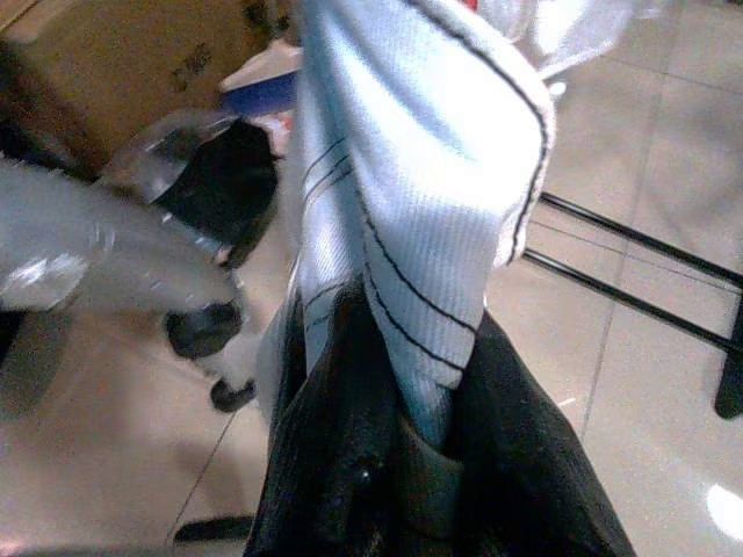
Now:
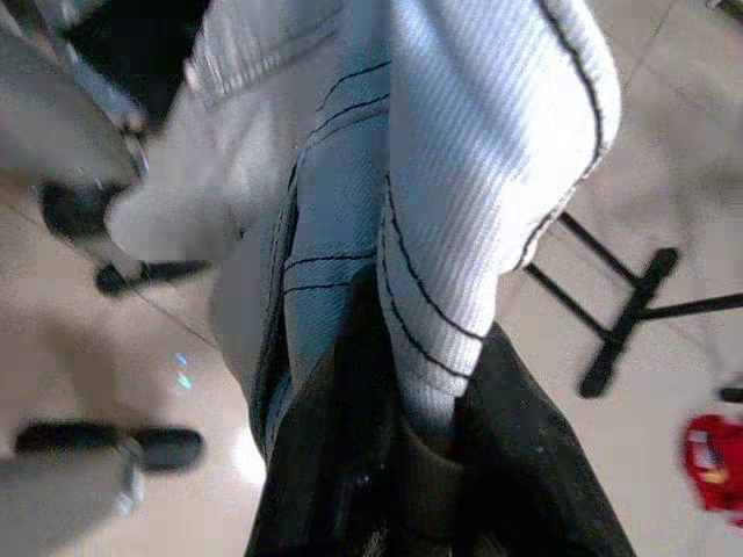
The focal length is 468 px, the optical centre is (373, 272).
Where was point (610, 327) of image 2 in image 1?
[727, 335]
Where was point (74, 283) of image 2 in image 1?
[195, 406]
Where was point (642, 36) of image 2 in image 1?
[657, 51]
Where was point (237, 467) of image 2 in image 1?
hidden
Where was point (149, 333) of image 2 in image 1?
[264, 439]
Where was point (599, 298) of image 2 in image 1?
[705, 308]
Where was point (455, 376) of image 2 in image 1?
moved
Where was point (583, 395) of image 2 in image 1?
[723, 416]
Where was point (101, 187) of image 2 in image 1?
[204, 306]
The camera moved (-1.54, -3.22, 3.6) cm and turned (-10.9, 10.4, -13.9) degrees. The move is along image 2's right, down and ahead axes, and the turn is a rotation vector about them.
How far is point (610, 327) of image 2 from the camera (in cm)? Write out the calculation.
Match in image 1: (727, 335)
Lens distortion: small
With the camera's turn undone = (727, 335) rotated by (10.9, -10.4, 13.9) degrees = (592, 308)
Shift in y = 308 - 327 = -19 px
Pixels from centre = 308 - 272 = 36 px
Depth = (focal length × move down - pixels from centre × move ahead) / shift = (468 × (-3.22) - 36 × 3.6) / (-19) = (-1506.96 - 129.6) / (-19) = -1636.56 / (-19) = 86.1 cm
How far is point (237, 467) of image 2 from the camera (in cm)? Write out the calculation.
Match in image 1: hidden, so can't triangulate
Depth by eye ≈ 71.1 cm
